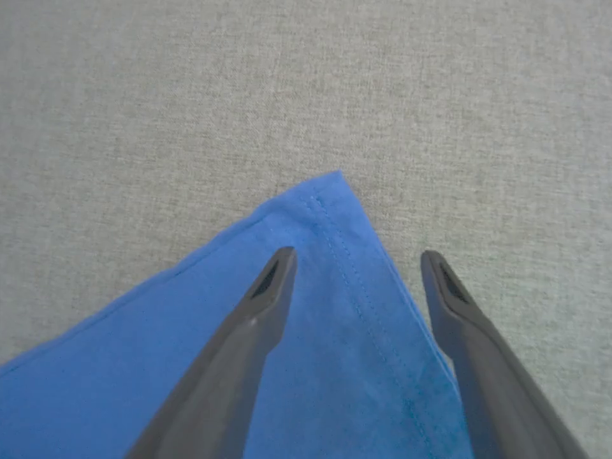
Operator: What's the depth to the spot at column 112, row 120?
[A] 0.290 m
[B] 0.551 m
[C] 0.080 m
[D] 0.153 m
Robot: D
Operator: Distance of the spot at column 11, row 312 from the lens?
[A] 0.289 m
[B] 0.148 m
Robot: B
Operator: Camera-to-spot at column 513, row 263 range?
[A] 0.108 m
[B] 0.064 m
Robot: A
Operator: Tell me how far into the scene the spot at column 611, row 181 sits, measured from the camera.
[A] 0.106 m
[B] 0.421 m
[C] 0.168 m
[D] 0.265 m
Robot: A
Operator: How distant is the spot at column 513, row 263 from the spot at column 611, row 181?
[A] 0.089 m
[B] 0.051 m
Robot: B
Operator: Judging from the image, how far is the spot at column 372, row 323 from the spot at column 123, row 129?
[A] 0.462 m
[B] 0.308 m
[C] 0.205 m
[D] 0.137 m
Robot: D
Operator: please estimate depth for the spot at column 581, row 386
[A] 0.455 m
[B] 0.984 m
[C] 0.097 m
[D] 0.211 m
Robot: C
